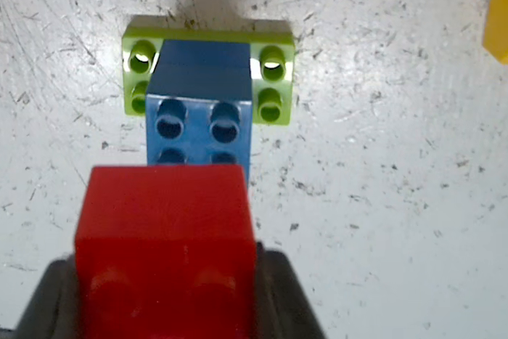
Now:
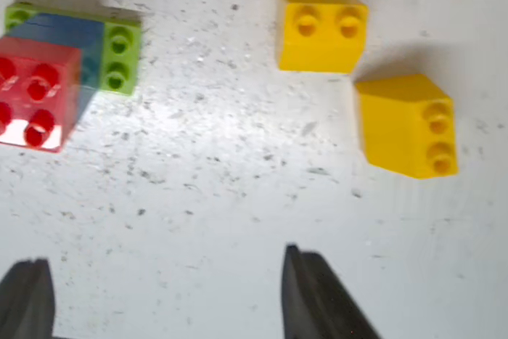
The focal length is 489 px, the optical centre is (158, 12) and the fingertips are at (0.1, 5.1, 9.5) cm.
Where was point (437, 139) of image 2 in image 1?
out of view
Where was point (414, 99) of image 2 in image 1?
out of view
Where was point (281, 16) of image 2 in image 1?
out of view
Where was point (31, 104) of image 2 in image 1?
[213, 147]
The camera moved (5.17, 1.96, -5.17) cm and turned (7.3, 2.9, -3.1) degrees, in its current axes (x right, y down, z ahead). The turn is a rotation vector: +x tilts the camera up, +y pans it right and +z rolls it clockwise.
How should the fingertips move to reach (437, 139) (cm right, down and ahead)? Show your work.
Match in image 1: out of view, so can't triangulate
Estimated depth ≈ 19.9 cm
Right of the camera ≈ 11.3 cm
Down from the camera ≈ 4.8 cm
From the fingertips = (right, down, depth) - fingertips = (11.3, 4.8, 19.9) - (0.1, 5.1, 9.5) = (11.2, -0.3, 10.4) cm
Between the fingers? no
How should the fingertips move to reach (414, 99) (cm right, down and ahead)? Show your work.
Match in image 1: out of view, so can't triangulate
Estimated depth ≈ 20.2 cm
Right of the camera ≈ 10.6 cm
Down from the camera ≈ 3.4 cm
From the fingertips = (right, down, depth) - fingertips = (10.6, 3.4, 20.2) - (0.1, 5.1, 9.5) = (10.5, -1.7, 10.7) cm
Between the fingers? no
